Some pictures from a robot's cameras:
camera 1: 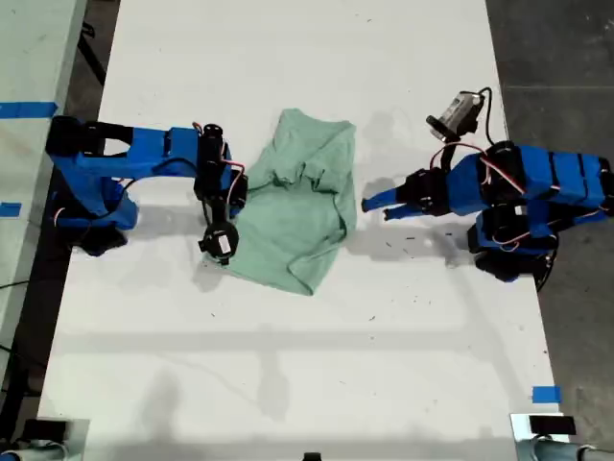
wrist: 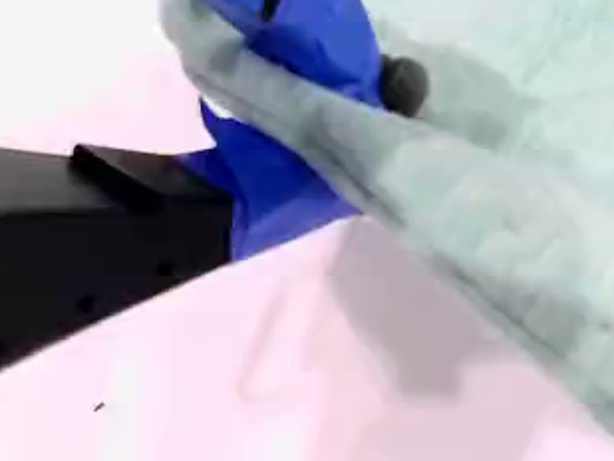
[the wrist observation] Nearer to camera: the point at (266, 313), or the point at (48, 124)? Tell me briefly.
The point at (266, 313) is closest.

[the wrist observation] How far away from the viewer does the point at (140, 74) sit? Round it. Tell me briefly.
22 cm, roughly.

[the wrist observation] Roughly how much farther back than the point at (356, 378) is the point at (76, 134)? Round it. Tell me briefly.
About 6 cm further away.

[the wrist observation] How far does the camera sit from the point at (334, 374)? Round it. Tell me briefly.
18 cm.

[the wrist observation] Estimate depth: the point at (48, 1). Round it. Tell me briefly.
Looks like 24 cm.

